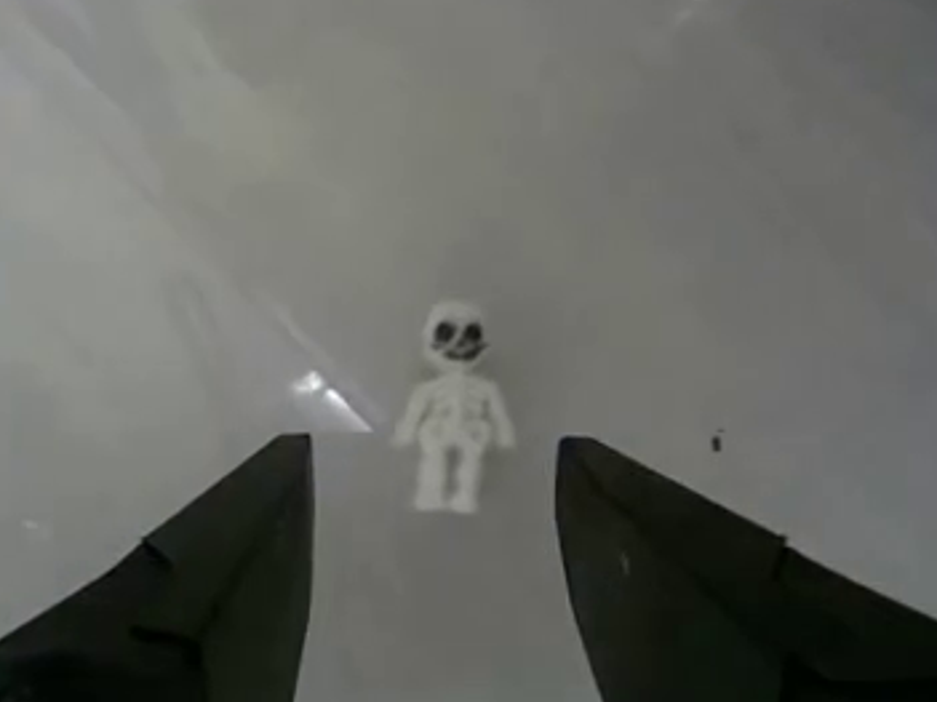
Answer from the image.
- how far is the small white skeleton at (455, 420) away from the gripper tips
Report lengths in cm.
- 4 cm
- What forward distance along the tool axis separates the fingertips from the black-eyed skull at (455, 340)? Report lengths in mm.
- 47 mm
